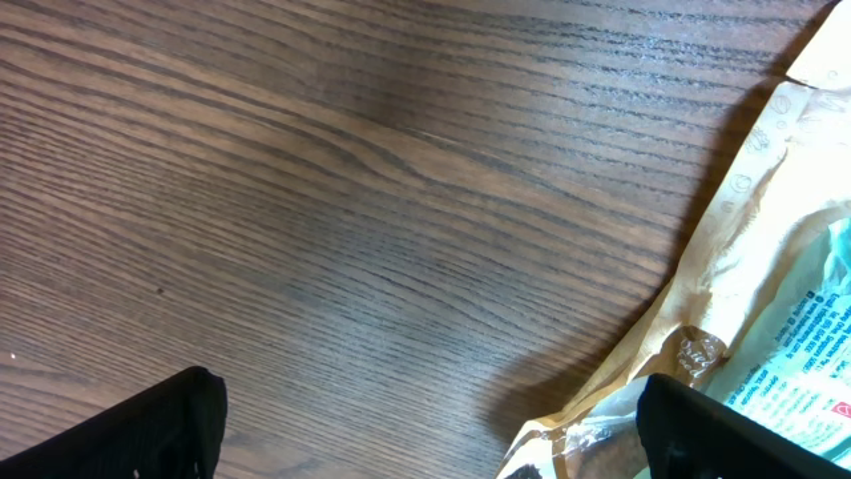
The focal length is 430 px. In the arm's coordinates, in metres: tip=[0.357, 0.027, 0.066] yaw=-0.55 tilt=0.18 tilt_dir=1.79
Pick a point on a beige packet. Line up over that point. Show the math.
Beige packet: pixel (785, 192)
Spot straight below the gripper: (449, 268)
Offset right in the picture ~ 0.100 m
Offset up in the picture ~ 0.036 m
Picture right, in the arm's axes = (cos(yaw), sin(yaw)) = (cos(-0.55), sin(-0.55)) = (0.853, -0.523)
Picture up, in the arm's axes = (-sin(yaw), cos(yaw)) = (0.523, 0.853)
Move = offset right * picture right + offset up * picture up = 0.100 * (0.853, -0.523) + 0.036 * (0.523, 0.853) = (0.104, -0.022) m
New position = tip + move = (0.357, 0.027) + (0.104, -0.022) = (0.461, 0.005) m
Length of the move = sqrt(0.104**2 + (-0.022)**2) = 0.106 m
Lined up to begin with (within 0.02 m)? 0.106 >= 0.02, so no
